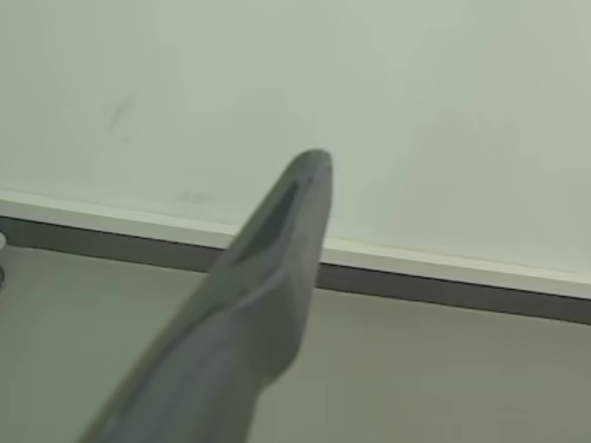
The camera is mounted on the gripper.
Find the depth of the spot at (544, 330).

78 centimetres

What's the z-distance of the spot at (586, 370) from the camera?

74 centimetres

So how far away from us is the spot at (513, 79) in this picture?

62 centimetres

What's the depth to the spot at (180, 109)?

72 centimetres

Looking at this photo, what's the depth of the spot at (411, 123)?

67 centimetres

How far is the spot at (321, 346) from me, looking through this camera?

76 centimetres

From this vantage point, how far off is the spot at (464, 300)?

80 centimetres

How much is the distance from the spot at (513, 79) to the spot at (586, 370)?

35 centimetres

